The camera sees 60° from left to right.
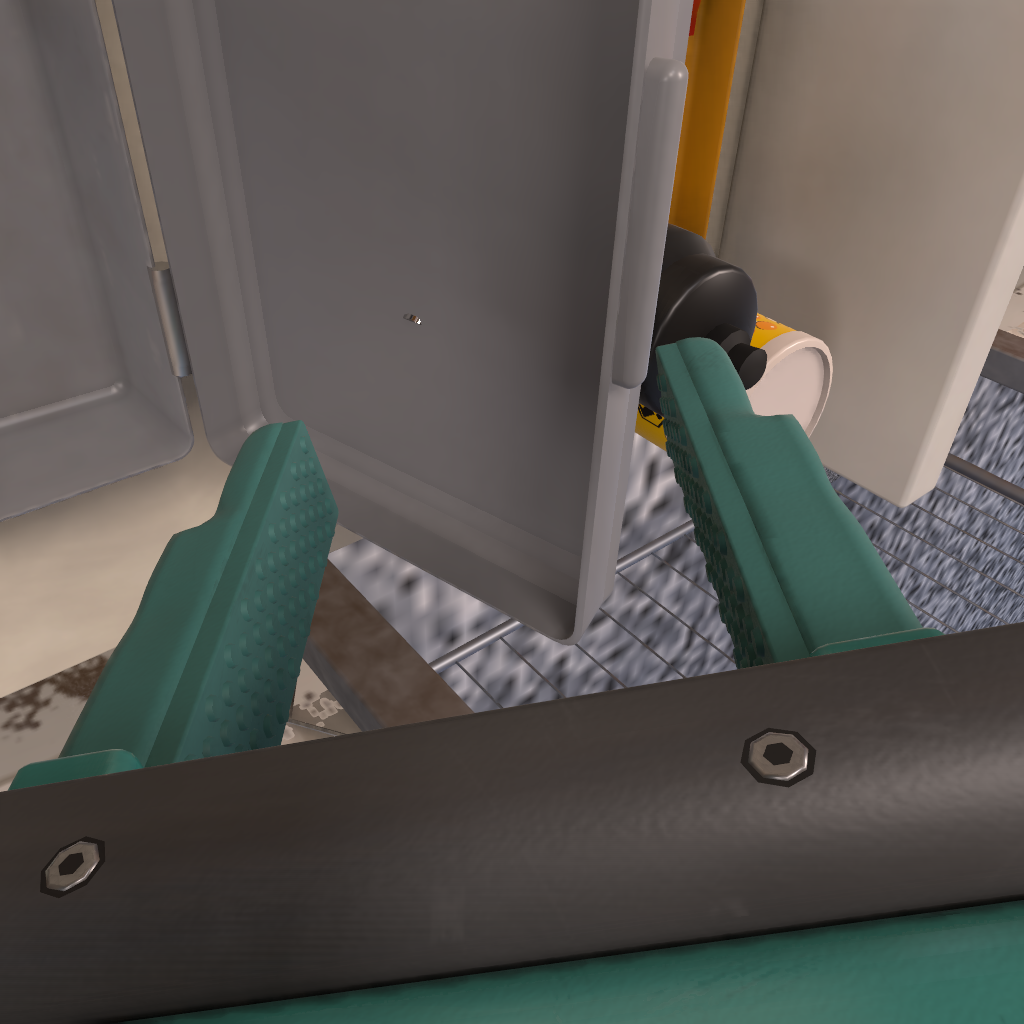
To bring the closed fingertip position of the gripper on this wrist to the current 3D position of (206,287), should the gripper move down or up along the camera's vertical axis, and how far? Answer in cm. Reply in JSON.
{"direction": "up", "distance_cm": 6.4}

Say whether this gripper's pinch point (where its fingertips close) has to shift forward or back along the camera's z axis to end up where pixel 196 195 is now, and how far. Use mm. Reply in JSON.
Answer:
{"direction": "forward", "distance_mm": 136}

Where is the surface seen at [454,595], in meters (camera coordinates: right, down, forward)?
(-0.140, 0.203, 2.147)

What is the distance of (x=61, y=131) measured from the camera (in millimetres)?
296

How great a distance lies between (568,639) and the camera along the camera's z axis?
0.261m

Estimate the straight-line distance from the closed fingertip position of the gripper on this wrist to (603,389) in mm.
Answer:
63

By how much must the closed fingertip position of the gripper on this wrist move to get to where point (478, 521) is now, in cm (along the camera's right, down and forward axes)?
(-0.7, 1.7, 14.7)

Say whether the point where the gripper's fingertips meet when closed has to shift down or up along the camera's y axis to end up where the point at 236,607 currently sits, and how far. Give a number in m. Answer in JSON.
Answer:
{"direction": "down", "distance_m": 0.025}

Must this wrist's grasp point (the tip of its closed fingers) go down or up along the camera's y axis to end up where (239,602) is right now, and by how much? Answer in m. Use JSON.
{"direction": "down", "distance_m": 0.025}

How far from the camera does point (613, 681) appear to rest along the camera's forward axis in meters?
2.936

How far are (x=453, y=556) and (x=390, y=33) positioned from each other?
15.3cm

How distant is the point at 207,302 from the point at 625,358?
0.570 ft

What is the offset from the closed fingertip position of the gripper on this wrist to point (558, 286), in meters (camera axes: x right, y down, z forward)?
(0.016, -0.046, 0.081)

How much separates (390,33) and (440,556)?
0.153 m

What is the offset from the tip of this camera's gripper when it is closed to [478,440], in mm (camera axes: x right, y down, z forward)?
(-7, -9, 129)

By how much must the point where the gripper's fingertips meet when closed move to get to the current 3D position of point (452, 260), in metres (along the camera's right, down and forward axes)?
(-0.013, -0.058, 0.099)

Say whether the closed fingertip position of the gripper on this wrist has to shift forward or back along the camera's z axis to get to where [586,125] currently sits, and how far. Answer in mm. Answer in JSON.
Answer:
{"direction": "forward", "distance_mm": 54}

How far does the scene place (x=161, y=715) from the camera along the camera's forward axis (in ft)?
0.310

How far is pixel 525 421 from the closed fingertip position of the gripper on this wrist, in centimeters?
11.4

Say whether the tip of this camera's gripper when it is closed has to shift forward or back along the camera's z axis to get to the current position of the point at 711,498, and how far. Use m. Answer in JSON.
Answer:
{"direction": "back", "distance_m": 0.045}
